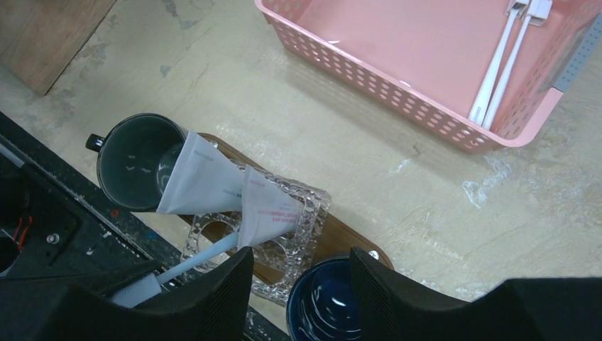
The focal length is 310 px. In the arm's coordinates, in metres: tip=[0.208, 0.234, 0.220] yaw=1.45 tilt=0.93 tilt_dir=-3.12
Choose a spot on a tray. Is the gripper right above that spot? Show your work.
Tray: at (339, 238)
Where the gripper would land: (332, 239)
Error right in the picture ≈ 0.008 m
Error up in the picture ≈ 0.002 m
Picture right, in the arm's axes = (cos(yaw), sin(yaw)) = (cos(1.45), sin(1.45)) = (0.121, 0.993)
Picture up, in the arm's axes = (-sin(yaw), cos(yaw)) = (-0.993, 0.121)
Move = error right * picture right + error up * picture up = 0.008 * (0.121, 0.993) + 0.002 * (-0.993, 0.121) = (-0.001, 0.008) m
New position = tip + move = (0.208, 0.234) + (-0.001, 0.008) = (0.207, 0.242) m
Length of the move = sqrt((-0.001)^2 + 0.008^2) = 0.008 m
Lined up (within 0.02 m)? 0.008 < 0.02, so yes
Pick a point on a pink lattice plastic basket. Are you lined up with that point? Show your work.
Pink lattice plastic basket: at (408, 49)
Where the gripper would land: (332, 239)
Error right in the picture ≈ 0.094 m
Error up in the picture ≈ 0.222 m
Picture right, in the arm's axes = (cos(yaw), sin(yaw)) = (cos(1.45), sin(1.45)) = (0.121, 0.993)
Picture up, in the arm's axes = (-sin(yaw), cos(yaw)) = (-0.993, 0.121)
Move = error right * picture right + error up * picture up = 0.094 * (0.121, 0.993) + 0.222 * (-0.993, 0.121) = (-0.209, 0.120) m
New position = tip + move = (0.208, 0.234) + (-0.209, 0.120) = (-0.001, 0.354) m
Length of the move = sqrt((-0.209)^2 + 0.120^2) = 0.241 m
Lined up (within 0.02 m)? 0.241 >= 0.02, so no
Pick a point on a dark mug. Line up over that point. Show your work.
Dark mug: at (138, 149)
Where the gripper would land: (332, 239)
Error right in the picture ≈ -0.192 m
Error up in the picture ≈ 0.091 m
Picture right, in the arm's axes = (cos(yaw), sin(yaw)) = (cos(1.45), sin(1.45)) = (0.121, 0.993)
Picture up, in the arm's axes = (-sin(yaw), cos(yaw)) = (-0.993, 0.121)
Move = error right * picture right + error up * picture up = -0.192 * (0.121, 0.993) + 0.091 * (-0.993, 0.121) = (-0.114, -0.180) m
New position = tip + move = (0.208, 0.234) + (-0.114, -0.180) = (0.094, 0.054) m
Length of the move = sqrt((-0.114)^2 + (-0.180)^2) = 0.213 m
Already lined up (within 0.02 m)? 0.213 >= 0.02, so no
